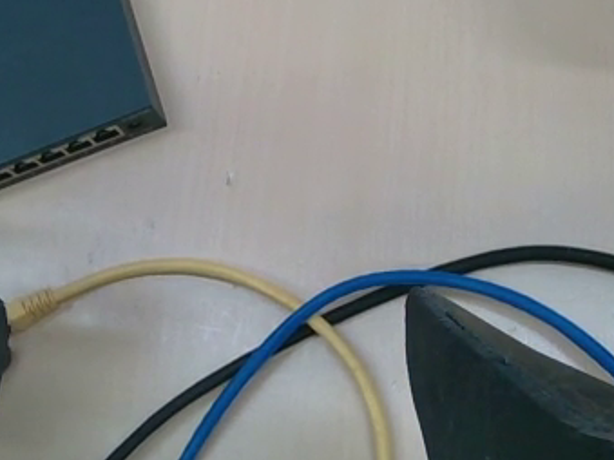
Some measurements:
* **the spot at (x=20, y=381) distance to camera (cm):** 32.1
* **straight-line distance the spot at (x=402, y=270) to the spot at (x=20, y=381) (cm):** 18.1
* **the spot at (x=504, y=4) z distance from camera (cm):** 34.1
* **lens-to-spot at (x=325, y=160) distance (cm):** 33.2
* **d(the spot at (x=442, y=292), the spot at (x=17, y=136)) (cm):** 20.6
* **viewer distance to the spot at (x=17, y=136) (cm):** 32.5
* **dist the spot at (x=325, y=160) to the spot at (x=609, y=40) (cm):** 13.6
